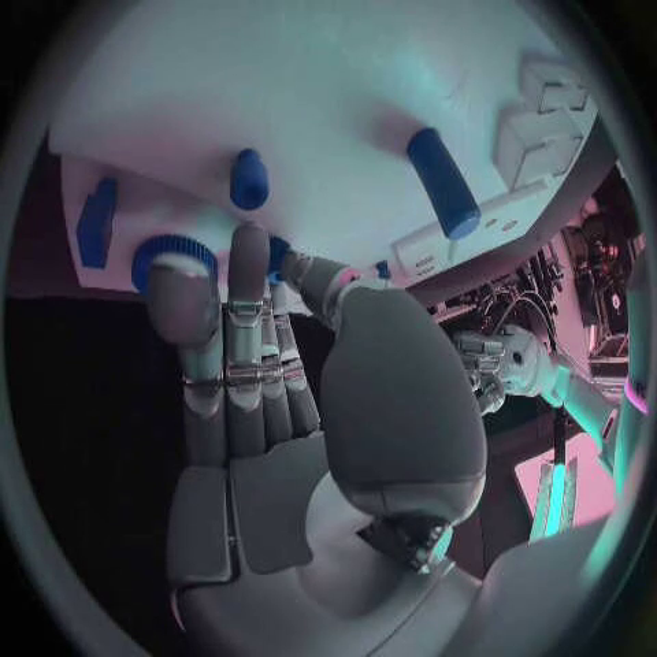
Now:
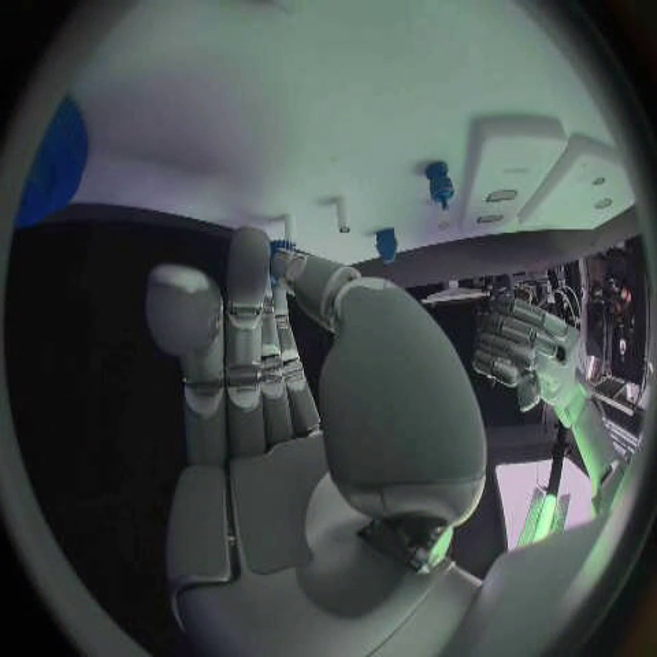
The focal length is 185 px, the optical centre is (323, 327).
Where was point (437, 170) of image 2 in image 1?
[380, 265]
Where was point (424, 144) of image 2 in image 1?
[371, 258]
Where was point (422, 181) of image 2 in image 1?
[375, 269]
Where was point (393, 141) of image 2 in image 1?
[355, 262]
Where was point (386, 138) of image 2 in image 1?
[352, 263]
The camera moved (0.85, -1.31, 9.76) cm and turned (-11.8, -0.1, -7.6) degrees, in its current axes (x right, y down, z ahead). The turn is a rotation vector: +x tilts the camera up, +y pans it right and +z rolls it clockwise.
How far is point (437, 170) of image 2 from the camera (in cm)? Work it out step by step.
Match in image 1: (380, 265)
Lens distortion: too large to triangulate
Estimated depth ≈ 7.5 cm
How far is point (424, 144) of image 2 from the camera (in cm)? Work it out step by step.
Match in image 1: (371, 258)
Lens distortion: too large to triangulate
Estimated depth ≈ 6.3 cm
